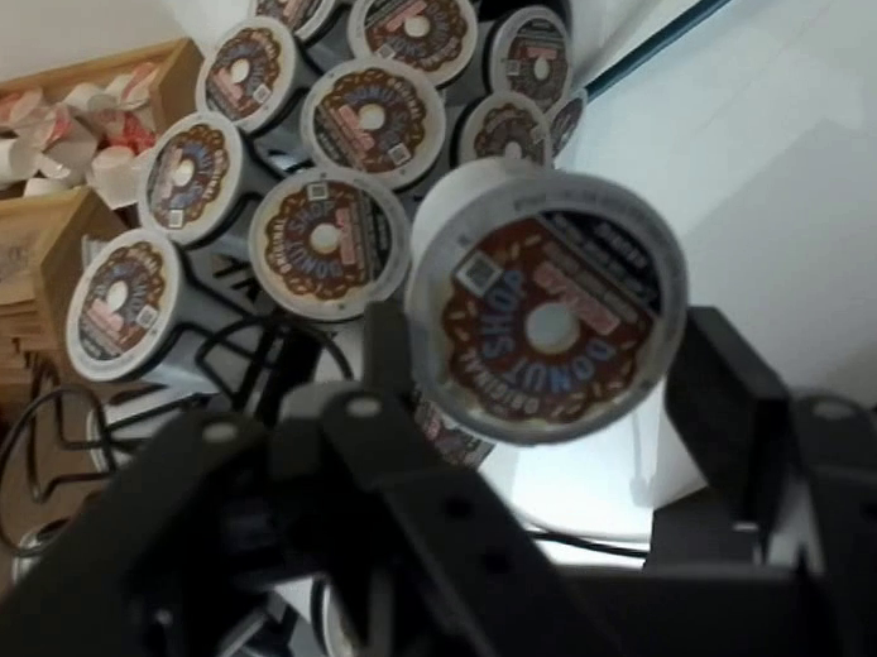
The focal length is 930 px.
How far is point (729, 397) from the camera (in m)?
0.14
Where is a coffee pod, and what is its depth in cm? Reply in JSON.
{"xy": [546, 300], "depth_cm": 15.6}
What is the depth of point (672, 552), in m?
0.76
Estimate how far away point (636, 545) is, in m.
0.86
